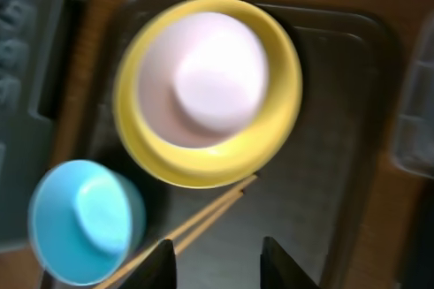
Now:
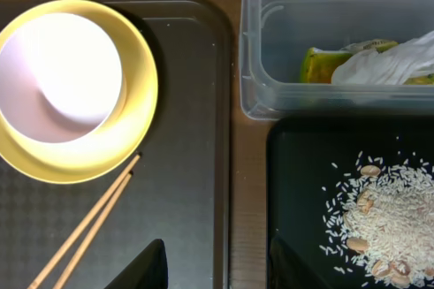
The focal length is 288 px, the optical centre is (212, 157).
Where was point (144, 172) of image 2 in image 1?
[256, 195]
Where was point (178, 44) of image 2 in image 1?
[330, 63]
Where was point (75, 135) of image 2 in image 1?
[196, 138]
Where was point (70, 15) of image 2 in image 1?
[222, 16]
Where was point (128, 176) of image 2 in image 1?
[239, 194]
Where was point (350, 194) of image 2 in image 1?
out of view
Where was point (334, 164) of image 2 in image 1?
out of view
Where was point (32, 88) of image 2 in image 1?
[166, 83]
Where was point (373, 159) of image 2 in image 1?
out of view
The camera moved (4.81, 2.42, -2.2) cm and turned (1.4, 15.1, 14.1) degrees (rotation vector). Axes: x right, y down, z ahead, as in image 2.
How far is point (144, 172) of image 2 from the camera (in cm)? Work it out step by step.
Match in image 1: (256, 195)
Lens distortion: small
With the camera's turn undone = (256, 195) rotated by (-1.4, -15.1, -14.1) degrees = (189, 199)
Shift in x = 189 - 144 = 45 px
Pixels from centre = 189 - 212 = -23 px
Depth = (focal length * move right - pixels from centre * move ahead) / shift = (288 * 4.81 - (-23) * (-2.2)) / 45 = (1385.28 - 50.6) / 45 = 1334.68 / 45 = 29.7 cm
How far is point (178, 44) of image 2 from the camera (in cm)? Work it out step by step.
Match in image 1: (330, 63)
Lens distortion: small
With the camera's turn undone = (330, 63) rotated by (-1.4, -15.1, -14.1) degrees = (225, 61)
Shift in x = 225 - 178 = 47 px
Pixels from centre = 225 - 212 = 13 px
Depth = (focal length * move right - pixels from centre * move ahead) / shift = (288 * 4.81 - 13 * (-2.2)) / 47 = (1385.28 - (-28.6)) / 47 = 1413.88 / 47 = 30.1 cm
